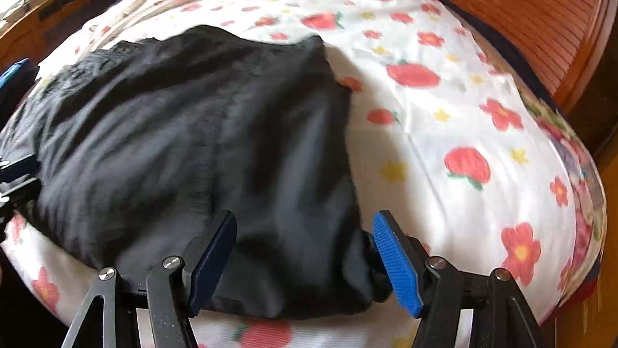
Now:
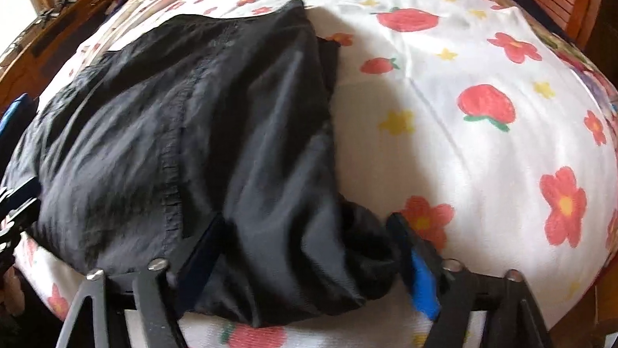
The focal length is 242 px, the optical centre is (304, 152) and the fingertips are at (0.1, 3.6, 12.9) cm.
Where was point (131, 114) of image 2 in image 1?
[160, 119]
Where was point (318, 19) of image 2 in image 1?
[334, 60]
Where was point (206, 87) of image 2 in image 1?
[241, 112]
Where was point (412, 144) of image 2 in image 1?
[404, 191]
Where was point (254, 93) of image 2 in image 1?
[284, 127]
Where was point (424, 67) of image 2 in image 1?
[421, 125]
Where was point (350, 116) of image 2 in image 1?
[356, 161]
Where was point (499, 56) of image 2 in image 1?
[486, 122]
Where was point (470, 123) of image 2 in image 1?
[452, 179]
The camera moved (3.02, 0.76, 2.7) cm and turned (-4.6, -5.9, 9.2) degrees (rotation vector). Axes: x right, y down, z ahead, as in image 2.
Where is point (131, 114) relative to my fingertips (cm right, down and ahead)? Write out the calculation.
Match in image 1: (160, 119)
Lens distortion: too large to triangulate
Depth ~ 15.5 cm
Right of the camera ~ -13.8 cm
Down from the camera ~ -3.1 cm
Offset = (right, down, depth) - fingertips = (-13.8, -3.1, 15.5) - (0.1, 3.6, 12.9) = (-13.9, -6.7, 2.6) cm
If I closed now, would that point be between the fingertips? no
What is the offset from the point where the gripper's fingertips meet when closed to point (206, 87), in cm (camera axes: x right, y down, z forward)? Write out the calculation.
Match in image 1: (241, 112)
Lens distortion: too large to triangulate
Depth ~ 14.8 cm
Right of the camera ~ -6.6 cm
Down from the camera ~ -4.3 cm
Offset = (right, down, depth) - fingertips = (-6.6, -4.3, 14.8) - (0.1, 3.6, 12.9) = (-6.7, -7.9, 1.9) cm
If I closed now, would that point be between the fingertips? no
